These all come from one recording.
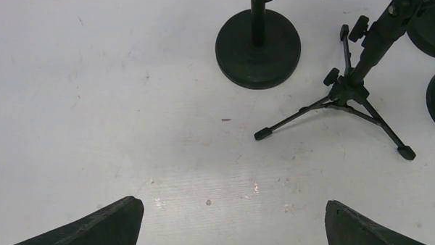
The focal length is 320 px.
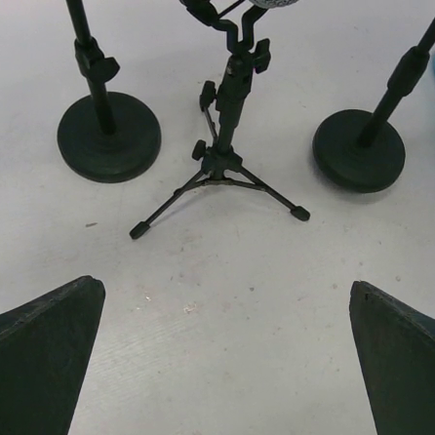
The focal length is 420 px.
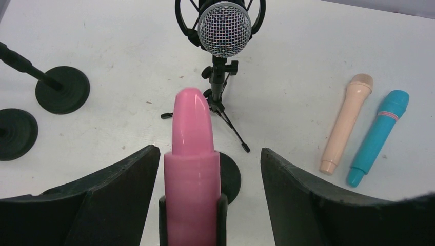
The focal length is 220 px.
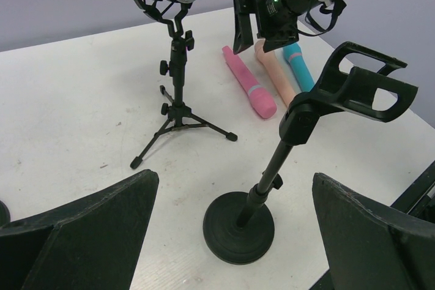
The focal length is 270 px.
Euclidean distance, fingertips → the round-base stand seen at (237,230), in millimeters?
approx. 285 millimetres
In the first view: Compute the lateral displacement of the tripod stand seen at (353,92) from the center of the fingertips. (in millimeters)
125 millimetres right
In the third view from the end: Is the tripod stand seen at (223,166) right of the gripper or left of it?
left
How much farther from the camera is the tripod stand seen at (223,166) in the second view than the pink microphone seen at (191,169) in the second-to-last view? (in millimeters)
323 millimetres
